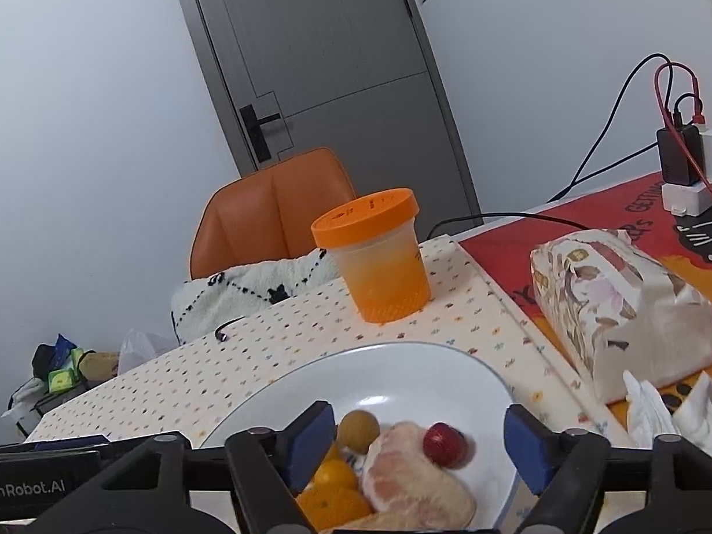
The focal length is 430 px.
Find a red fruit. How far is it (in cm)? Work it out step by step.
Position in the image: (445, 445)
Edges: (425, 434), (465, 457)
Span in the image = sqrt((465 - 425)**2 + (457 - 434)**2) = 46 px
Physical span ~ 2.4 cm
Depth = focal length * physical span / span in the image = 430 * 2.4 / 46 = 22.4 cm
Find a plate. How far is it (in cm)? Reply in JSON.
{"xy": [404, 359], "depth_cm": 27.7}
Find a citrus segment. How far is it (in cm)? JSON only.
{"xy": [416, 481], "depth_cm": 19.8}
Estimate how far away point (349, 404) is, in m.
0.28
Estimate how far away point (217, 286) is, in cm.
84.5
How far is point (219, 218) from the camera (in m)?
0.93
